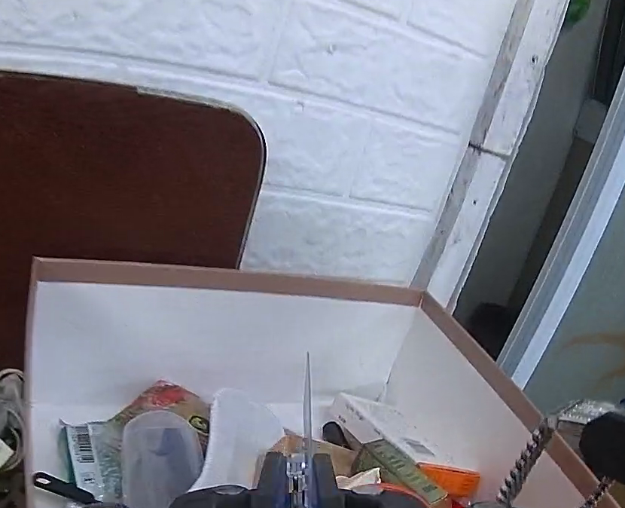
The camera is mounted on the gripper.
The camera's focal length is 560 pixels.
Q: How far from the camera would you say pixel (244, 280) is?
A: 37.2 cm
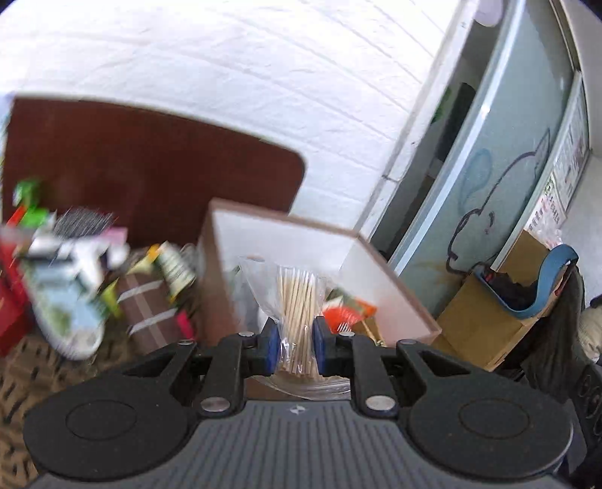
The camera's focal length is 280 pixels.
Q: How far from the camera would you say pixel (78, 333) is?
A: 18.0 cm
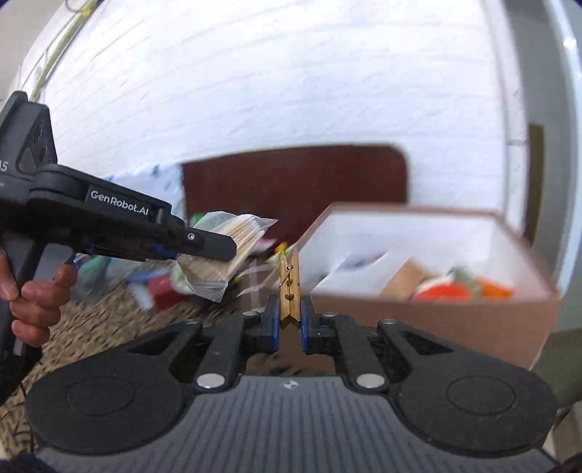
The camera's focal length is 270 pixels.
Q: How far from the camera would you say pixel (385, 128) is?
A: 44.2 cm
